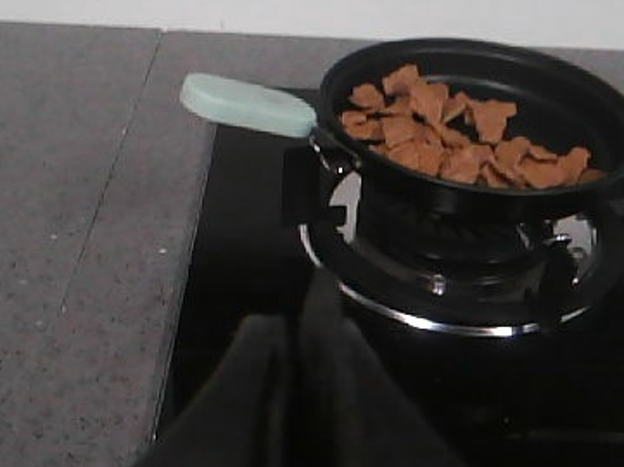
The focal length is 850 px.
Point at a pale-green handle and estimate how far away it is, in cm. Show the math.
Pixel: (223, 101)
Edge pixels: (182, 91), (315, 121)
Size in the image = √((315 - 182)² + (121 - 91)²) = 136 px
Physical size ≈ 6.3 cm
Depth = focal length · physical size / size in the image = 850 · 6.3 / 136 = 39.4 cm
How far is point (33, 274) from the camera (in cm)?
45.1
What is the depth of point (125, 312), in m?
0.43
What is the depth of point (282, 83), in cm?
63.7
